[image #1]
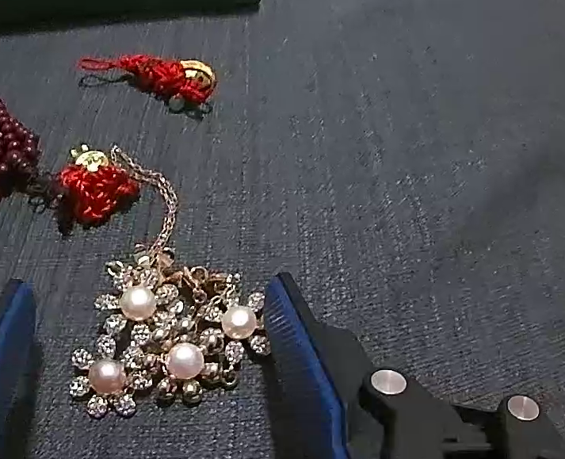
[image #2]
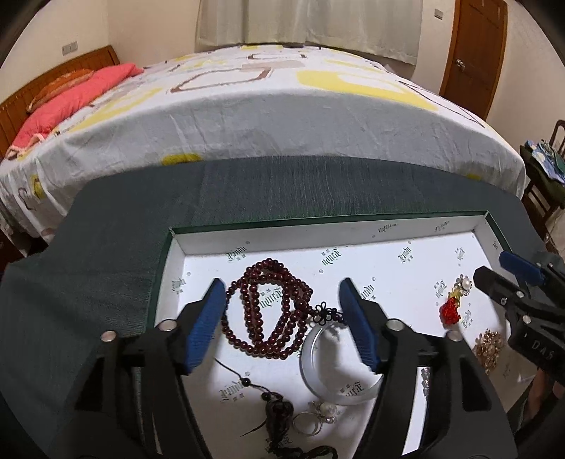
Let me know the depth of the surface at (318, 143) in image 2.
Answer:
0.299 metres
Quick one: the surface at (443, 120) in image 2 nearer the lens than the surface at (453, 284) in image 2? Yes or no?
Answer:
no
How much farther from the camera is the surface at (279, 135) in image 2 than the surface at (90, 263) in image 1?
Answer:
0.154 metres
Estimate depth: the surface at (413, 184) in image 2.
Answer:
0.267 metres
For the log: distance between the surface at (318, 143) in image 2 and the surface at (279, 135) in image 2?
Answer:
0.060 metres
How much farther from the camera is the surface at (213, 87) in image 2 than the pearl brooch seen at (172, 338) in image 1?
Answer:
0.197 metres
